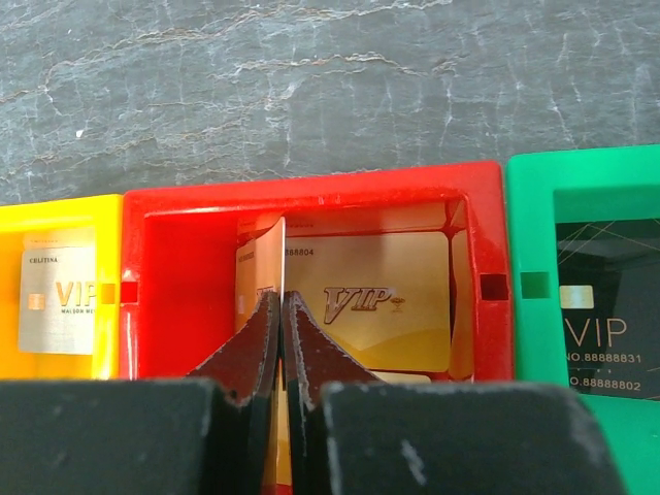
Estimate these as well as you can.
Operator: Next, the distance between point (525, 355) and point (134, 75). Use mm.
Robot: 239
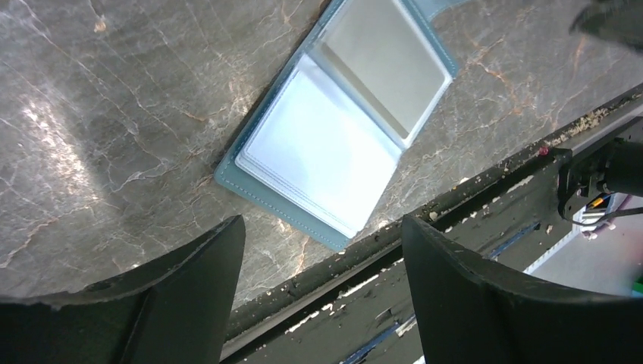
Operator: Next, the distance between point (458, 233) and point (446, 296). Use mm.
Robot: 216
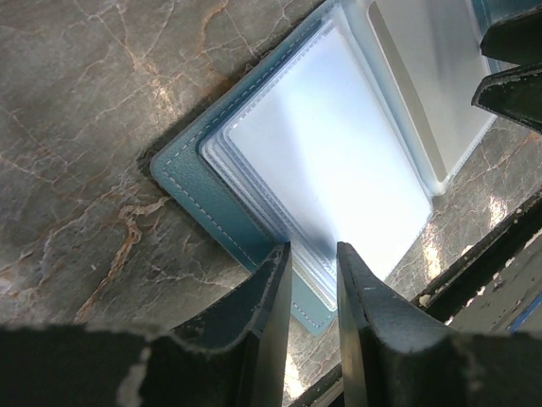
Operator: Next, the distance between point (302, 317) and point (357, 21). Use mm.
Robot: 113
